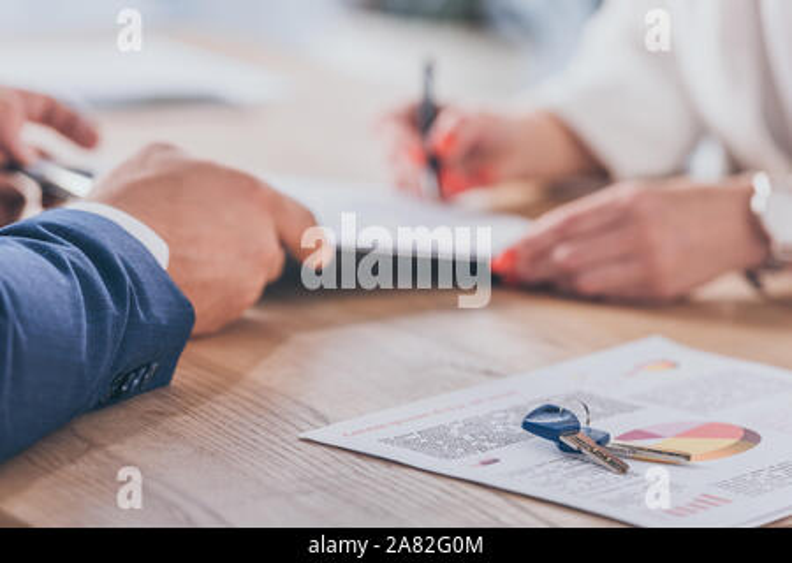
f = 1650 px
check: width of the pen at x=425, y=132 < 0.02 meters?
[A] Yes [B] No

[A]

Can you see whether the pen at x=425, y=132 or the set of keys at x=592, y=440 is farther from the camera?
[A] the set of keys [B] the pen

[B]

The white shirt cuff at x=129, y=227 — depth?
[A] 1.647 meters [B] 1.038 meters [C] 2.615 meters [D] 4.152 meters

[B]

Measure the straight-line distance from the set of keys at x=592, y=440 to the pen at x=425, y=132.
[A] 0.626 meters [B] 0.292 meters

[A]

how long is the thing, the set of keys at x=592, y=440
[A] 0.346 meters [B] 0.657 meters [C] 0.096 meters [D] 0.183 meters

[C]

